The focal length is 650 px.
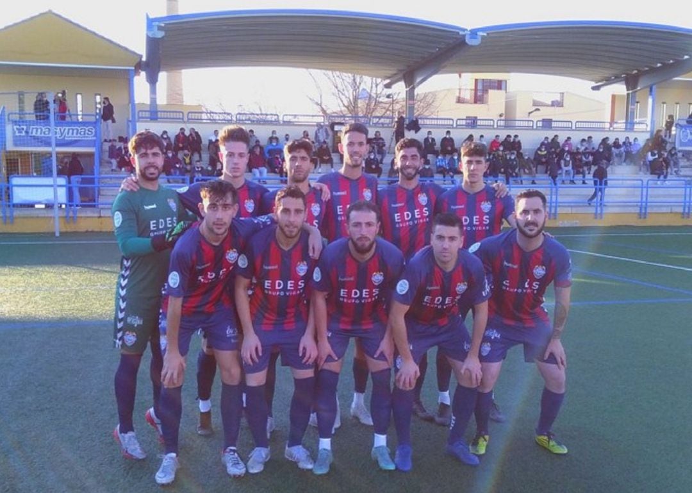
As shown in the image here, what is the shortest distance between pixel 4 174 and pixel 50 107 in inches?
142

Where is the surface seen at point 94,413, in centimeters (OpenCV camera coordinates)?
(-176, 116, 452)

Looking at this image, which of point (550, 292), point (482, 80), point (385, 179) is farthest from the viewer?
point (482, 80)

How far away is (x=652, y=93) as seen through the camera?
2697cm

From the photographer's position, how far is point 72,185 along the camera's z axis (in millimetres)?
14836

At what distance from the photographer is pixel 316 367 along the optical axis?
3.96 m

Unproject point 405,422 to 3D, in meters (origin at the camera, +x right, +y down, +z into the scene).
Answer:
(0.36, 1.06, 3.91)

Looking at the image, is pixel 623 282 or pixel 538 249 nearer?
pixel 538 249

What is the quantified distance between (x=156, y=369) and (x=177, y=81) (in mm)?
44573

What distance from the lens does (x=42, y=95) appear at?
20.6 m

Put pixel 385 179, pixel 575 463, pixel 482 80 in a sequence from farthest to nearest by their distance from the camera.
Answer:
pixel 482 80
pixel 385 179
pixel 575 463

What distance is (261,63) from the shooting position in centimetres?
2514

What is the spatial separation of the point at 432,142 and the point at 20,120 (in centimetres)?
1266

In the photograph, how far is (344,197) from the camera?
468 centimetres

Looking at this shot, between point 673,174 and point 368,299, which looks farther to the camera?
point 673,174

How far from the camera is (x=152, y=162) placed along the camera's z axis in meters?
3.83

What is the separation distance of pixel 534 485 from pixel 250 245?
2.12m

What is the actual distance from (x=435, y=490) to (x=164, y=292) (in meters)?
1.89

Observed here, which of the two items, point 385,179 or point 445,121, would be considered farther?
point 445,121

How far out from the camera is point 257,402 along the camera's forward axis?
379 centimetres

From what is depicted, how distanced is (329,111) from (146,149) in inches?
1649

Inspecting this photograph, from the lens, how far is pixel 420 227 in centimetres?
470

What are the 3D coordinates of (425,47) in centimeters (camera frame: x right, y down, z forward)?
(275, -691, 2245)
